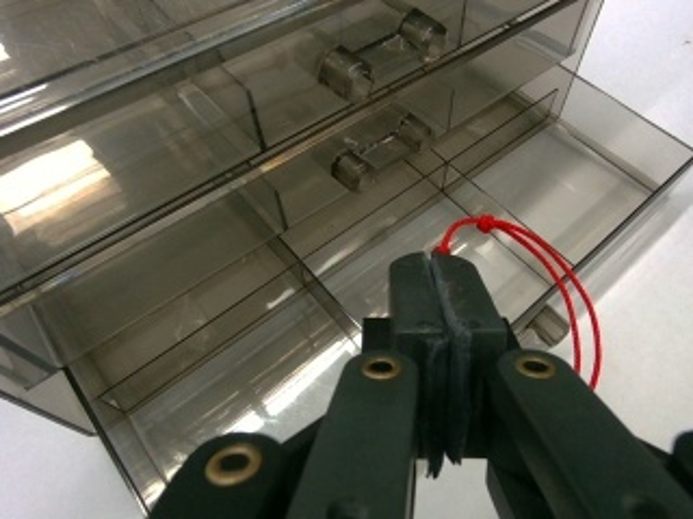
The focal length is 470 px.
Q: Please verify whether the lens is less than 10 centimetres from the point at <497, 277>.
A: Nope
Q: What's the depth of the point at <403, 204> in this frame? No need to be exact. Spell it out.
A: Twenty centimetres
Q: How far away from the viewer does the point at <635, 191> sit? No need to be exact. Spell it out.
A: Twenty centimetres
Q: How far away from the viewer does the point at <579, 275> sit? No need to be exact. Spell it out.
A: Eighteen centimetres
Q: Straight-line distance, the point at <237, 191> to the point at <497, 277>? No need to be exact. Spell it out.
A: Eleven centimetres
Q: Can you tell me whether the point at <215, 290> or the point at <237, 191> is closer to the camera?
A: The point at <237, 191>
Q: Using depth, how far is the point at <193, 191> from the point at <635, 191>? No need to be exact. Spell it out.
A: Nineteen centimetres
